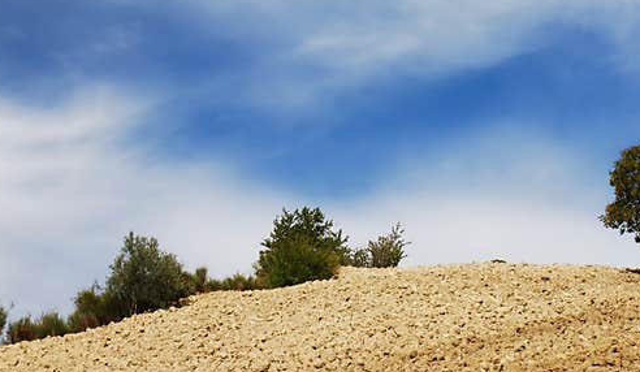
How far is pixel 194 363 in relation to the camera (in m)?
16.5

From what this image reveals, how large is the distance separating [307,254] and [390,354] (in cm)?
1050

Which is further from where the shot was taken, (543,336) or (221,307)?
(221,307)

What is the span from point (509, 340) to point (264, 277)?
1233cm

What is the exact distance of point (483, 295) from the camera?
63.4 feet

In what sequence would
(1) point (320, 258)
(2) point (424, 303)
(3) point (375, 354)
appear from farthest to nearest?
(1) point (320, 258) → (2) point (424, 303) → (3) point (375, 354)

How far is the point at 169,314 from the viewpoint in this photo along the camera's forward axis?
21974 millimetres

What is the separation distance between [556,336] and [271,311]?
756cm

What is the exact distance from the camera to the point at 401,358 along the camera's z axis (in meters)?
14.9

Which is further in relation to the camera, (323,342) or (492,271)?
(492,271)

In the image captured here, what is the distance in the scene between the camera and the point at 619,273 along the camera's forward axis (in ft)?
75.0

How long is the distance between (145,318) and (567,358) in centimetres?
1180

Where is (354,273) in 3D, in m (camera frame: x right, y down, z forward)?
(1.07, 2.68, 25.06)

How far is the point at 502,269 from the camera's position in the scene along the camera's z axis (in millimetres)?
22386

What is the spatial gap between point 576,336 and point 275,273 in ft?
38.7

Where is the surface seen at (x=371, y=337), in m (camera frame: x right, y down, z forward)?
(1.04, 3.01, 16.38)

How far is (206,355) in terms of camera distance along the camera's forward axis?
1709cm

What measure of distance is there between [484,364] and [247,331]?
643 cm

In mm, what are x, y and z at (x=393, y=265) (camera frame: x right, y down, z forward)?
(2888, 3127, 31894)

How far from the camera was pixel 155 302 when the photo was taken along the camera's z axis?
77.2ft

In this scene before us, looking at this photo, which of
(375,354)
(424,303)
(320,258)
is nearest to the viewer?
(375,354)

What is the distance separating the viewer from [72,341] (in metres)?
20.5

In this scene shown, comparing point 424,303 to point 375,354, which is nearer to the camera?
point 375,354
